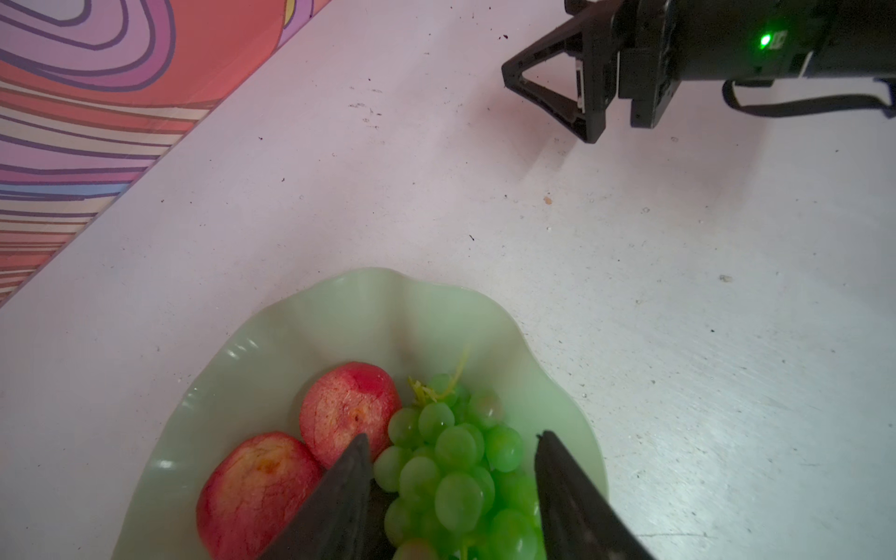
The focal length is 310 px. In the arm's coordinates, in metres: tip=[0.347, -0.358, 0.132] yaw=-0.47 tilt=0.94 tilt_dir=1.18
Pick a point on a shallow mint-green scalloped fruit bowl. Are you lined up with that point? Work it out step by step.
Shallow mint-green scalloped fruit bowl: pixel (369, 311)
Spot straight below the gripper: (456, 453)
Gap right in the picture ≈ -0.055 m
Gap up in the picture ≈ 0.074 m
Picture right, in the arm's axes = (cos(yaw), sin(yaw)) = (cos(-0.47), sin(-0.47)) = (0.892, -0.453)
Picture up, in the arm's axes = (-sin(yaw), cos(yaw)) = (0.453, 0.892)
Move = gap right * picture right + gap up * picture up = -0.055 * (0.892, -0.453) + 0.074 * (0.453, 0.892) = (-0.016, 0.091) m
New position = tip + move = (0.347, -0.358) + (-0.016, 0.091) = (0.331, -0.267) m
Distance to move = sqrt((-0.016)^2 + 0.091^2) = 0.092 m
Lined up (within 0.02 m)? 0.092 >= 0.02, so no
